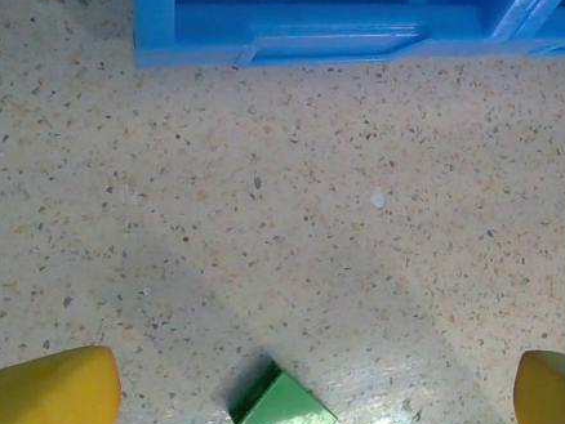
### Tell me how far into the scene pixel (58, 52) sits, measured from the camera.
207 mm.

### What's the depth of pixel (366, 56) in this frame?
215 mm.

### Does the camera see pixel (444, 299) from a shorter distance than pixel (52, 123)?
No.

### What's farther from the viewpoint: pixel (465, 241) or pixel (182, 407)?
Pixel (465, 241).

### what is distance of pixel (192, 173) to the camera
226 mm.

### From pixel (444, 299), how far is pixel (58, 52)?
221 mm.

